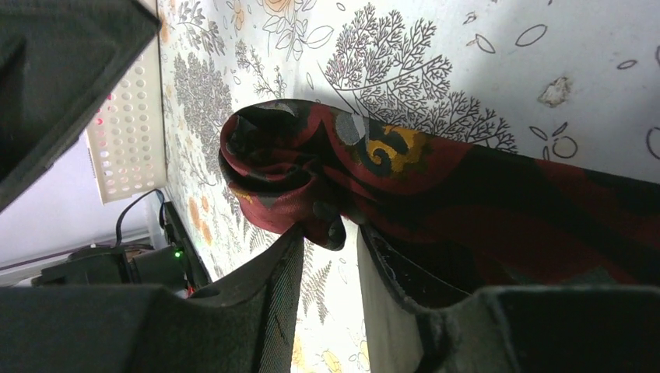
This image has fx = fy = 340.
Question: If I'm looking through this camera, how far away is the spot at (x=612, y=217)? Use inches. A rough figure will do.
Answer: 3 inches.

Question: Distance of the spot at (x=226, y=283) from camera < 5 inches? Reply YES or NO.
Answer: YES.

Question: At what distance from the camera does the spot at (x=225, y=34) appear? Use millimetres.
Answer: 228 millimetres.

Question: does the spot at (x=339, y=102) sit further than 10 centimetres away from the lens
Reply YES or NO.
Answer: YES.

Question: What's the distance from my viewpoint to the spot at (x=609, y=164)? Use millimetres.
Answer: 77 millimetres.

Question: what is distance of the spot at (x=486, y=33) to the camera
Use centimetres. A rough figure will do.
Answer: 9 centimetres.

